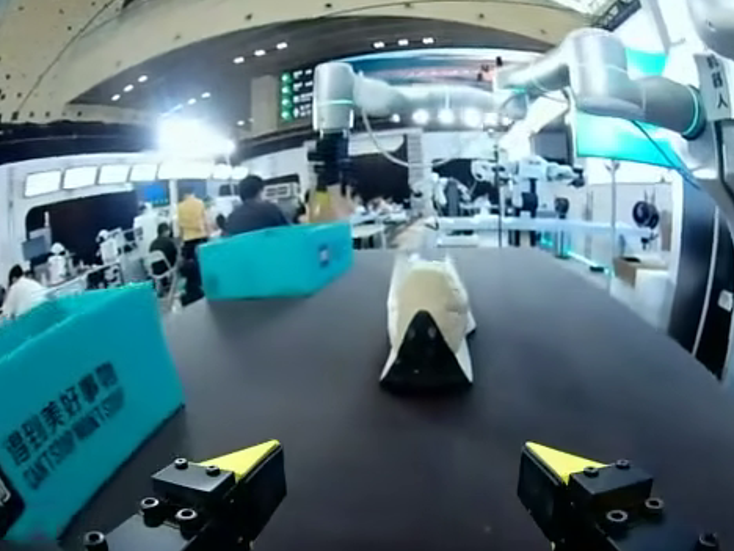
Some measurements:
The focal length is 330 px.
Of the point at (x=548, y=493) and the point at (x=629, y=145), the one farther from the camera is the point at (x=629, y=145).
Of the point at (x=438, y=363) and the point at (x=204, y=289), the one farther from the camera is the point at (x=204, y=289).
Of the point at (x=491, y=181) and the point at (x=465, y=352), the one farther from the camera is the point at (x=491, y=181).
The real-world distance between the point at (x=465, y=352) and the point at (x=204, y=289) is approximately 68.1 centimetres.
